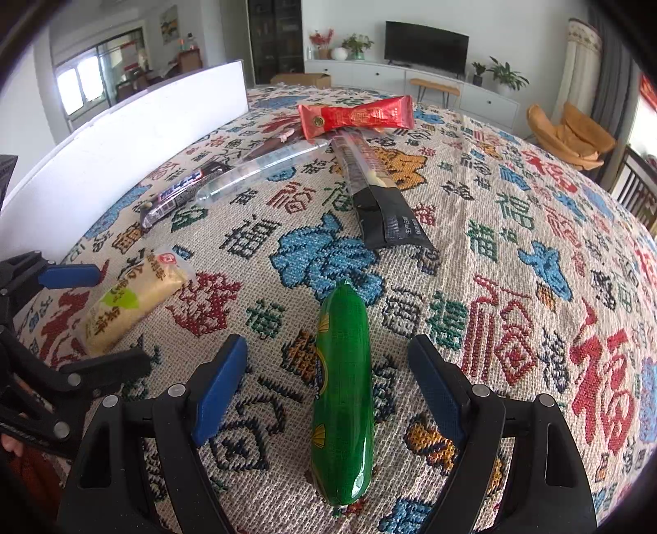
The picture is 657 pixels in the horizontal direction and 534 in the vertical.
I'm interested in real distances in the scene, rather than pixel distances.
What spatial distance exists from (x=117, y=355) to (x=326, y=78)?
9.274 ft

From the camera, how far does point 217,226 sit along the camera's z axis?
0.17 m

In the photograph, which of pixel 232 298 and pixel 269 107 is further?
pixel 269 107

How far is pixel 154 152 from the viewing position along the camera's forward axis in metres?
0.23

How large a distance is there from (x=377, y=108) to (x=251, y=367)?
0.27m

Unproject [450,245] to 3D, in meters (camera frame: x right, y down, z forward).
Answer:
(0.083, -0.018, 0.153)

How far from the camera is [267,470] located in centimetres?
7.9

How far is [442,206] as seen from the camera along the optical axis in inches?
7.06

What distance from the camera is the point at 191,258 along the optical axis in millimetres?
152

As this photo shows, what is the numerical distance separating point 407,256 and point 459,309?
45mm

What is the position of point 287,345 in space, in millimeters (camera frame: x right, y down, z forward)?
(-18, 34, 115)

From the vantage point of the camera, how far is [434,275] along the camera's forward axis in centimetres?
13.9

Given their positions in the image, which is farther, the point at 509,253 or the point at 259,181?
the point at 259,181

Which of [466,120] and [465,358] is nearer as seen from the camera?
[465,358]

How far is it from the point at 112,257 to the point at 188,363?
0.429 ft

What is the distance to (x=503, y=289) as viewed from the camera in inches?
5.13

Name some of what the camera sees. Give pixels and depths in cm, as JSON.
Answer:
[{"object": "green sausage-shaped snack", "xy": [342, 394], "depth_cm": 8.2}]

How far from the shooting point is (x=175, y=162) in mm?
250
